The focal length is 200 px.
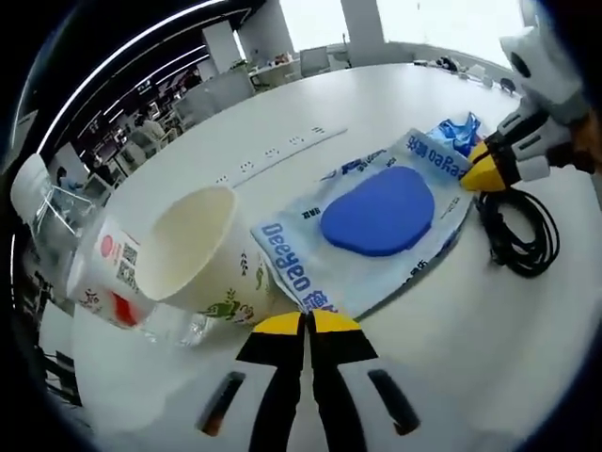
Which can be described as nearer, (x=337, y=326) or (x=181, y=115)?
(x=337, y=326)

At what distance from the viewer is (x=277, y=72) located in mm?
2533

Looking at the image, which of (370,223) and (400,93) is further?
(400,93)

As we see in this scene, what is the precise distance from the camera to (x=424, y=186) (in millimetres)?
158

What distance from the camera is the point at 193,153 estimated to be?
0.400 meters

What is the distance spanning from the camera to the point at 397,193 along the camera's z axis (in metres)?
0.159

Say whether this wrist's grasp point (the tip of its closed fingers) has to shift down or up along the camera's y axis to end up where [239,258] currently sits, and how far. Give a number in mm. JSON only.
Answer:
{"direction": "up", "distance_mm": 34}

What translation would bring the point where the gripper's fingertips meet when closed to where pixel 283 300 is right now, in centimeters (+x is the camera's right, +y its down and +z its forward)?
(-1.4, 0.5, 1.0)

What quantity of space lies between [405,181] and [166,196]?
1.236 ft

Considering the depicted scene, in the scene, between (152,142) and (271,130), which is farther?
(152,142)

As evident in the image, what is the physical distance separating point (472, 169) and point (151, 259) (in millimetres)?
255

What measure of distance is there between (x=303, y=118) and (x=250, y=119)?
171mm

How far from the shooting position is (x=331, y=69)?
2.222 m

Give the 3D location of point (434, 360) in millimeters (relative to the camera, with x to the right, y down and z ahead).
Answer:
(79, 85, 82)

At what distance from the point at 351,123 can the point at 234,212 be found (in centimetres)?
27.9

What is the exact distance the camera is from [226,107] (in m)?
1.120

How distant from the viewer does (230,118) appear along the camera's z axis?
511 millimetres

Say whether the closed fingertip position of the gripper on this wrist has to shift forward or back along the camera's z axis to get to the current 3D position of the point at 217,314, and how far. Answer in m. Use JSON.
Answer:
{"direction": "back", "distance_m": 0.029}

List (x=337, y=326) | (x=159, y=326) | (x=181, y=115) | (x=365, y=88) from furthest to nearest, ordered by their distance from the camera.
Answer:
(x=181, y=115) → (x=365, y=88) → (x=159, y=326) → (x=337, y=326)

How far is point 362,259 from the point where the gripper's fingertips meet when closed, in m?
0.050

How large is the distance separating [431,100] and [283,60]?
3345 millimetres

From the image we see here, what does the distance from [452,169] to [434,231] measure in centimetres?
7.4

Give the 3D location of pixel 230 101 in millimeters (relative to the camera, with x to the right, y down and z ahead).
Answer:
(-526, -846, 1109)

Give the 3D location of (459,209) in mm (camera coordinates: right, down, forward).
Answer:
(132, -12, 135)

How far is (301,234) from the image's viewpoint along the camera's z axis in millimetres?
155

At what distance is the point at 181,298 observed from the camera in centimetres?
7.1

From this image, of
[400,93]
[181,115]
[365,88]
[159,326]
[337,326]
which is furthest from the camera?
[181,115]
